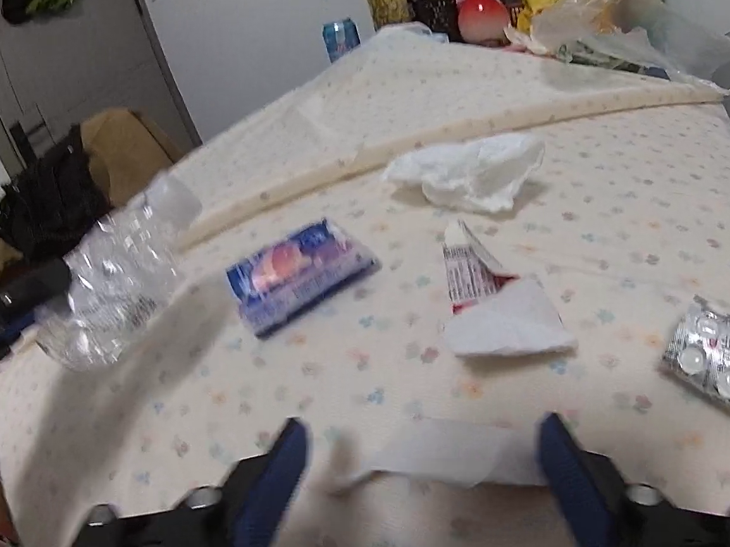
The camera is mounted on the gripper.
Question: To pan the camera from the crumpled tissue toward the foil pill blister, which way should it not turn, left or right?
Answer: Left.

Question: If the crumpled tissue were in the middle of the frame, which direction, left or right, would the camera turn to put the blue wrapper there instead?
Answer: Left.

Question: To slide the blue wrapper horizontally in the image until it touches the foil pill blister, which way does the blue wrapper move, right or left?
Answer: Right.

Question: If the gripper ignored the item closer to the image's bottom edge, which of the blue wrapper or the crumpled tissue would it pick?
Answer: The crumpled tissue.

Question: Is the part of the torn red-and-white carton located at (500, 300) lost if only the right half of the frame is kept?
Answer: No.

